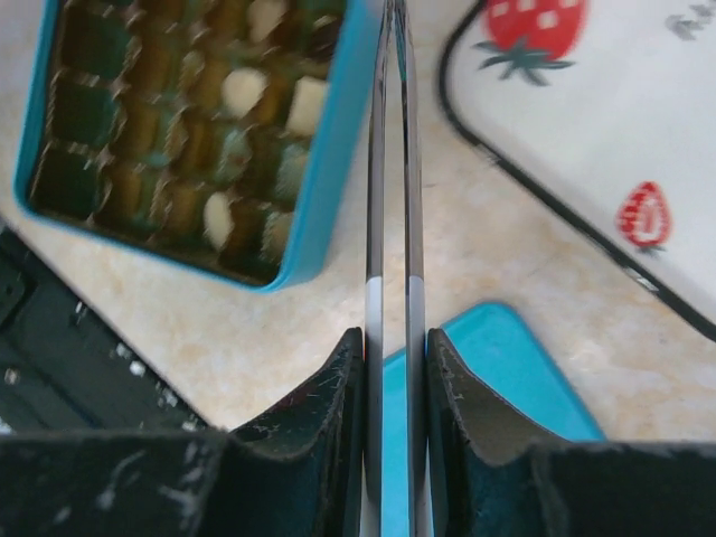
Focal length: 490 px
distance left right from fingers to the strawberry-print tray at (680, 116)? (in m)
Right: 0.162 metres

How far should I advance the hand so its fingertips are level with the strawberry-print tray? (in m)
0.171 metres

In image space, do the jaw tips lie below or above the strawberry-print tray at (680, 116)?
Below

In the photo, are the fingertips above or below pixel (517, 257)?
Below

